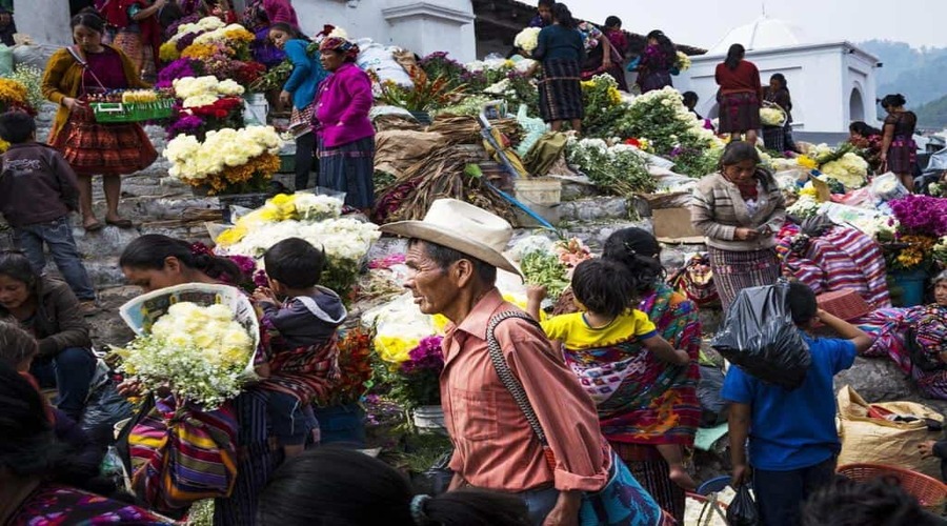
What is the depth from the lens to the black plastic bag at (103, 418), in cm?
450.0
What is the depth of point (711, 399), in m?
5.53
